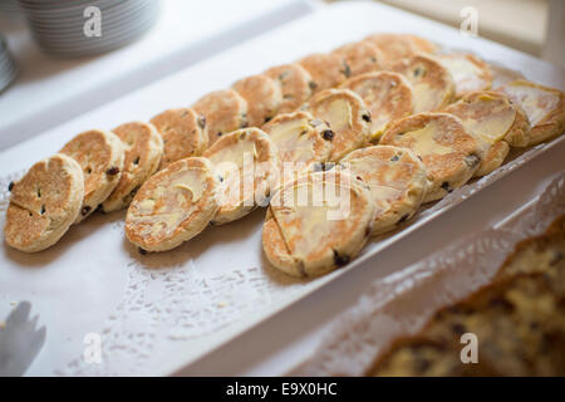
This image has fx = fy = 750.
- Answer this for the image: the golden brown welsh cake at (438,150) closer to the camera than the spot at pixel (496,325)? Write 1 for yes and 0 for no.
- 0
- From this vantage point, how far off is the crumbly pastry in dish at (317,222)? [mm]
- Maybe 446 mm.
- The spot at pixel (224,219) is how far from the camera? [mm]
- I'd say 480 mm.
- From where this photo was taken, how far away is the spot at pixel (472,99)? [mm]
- Its depth is about 508 mm.
